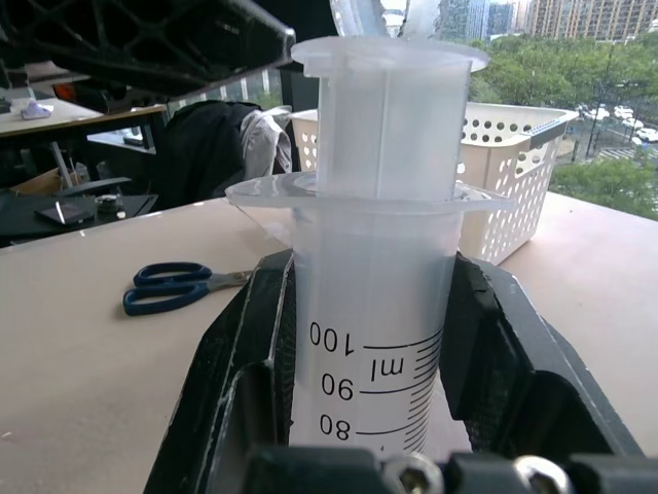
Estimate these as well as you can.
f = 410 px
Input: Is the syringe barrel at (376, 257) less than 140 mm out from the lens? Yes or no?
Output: Yes
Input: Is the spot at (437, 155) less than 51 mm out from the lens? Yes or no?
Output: No
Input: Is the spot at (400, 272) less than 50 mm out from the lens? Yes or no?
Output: No
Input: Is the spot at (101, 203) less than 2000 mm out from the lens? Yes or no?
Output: Yes
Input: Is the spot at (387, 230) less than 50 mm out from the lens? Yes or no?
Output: No
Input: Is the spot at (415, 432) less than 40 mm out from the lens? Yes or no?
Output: No
